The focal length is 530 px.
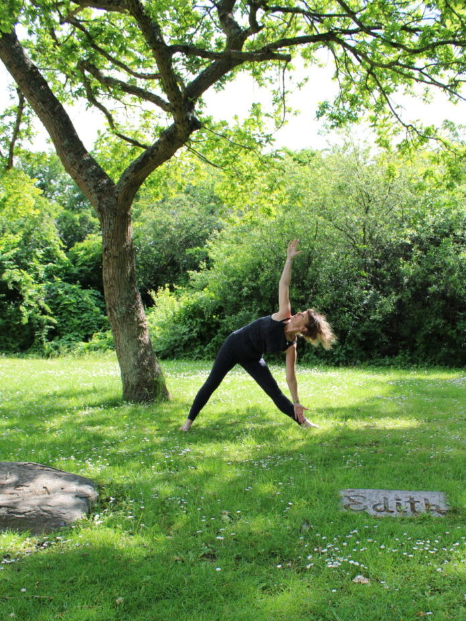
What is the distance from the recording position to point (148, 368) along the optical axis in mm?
10562

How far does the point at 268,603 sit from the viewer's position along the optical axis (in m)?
3.63

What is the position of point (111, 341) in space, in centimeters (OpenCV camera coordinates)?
(-625, 162, 2703)

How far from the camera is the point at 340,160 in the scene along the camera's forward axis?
66.9ft

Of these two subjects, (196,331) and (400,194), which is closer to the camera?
(400,194)

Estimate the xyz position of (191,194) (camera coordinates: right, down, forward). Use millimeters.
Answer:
(-2931, -8112, 36781)

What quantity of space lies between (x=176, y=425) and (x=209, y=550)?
4.40 metres

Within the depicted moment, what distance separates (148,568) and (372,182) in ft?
59.2

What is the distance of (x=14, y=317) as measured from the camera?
27.4 m

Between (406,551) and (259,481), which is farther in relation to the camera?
(259,481)

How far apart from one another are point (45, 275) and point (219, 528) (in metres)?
28.1

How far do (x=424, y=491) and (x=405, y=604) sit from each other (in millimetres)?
2135

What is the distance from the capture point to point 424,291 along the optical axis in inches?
771

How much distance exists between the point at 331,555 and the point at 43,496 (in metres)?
2.76

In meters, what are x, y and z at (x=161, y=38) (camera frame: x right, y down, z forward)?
(-1.17, -4.46, 8.61)

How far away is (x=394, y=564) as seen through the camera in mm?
4105

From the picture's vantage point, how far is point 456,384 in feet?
45.0

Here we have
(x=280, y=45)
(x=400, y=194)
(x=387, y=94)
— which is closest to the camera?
(x=280, y=45)

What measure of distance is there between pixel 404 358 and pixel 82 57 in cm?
1486

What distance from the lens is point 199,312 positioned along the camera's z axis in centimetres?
2373

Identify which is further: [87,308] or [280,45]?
[87,308]

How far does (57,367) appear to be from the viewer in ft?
61.5

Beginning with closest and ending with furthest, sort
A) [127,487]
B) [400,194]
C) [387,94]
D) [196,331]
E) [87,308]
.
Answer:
[127,487] < [387,94] < [400,194] < [196,331] < [87,308]
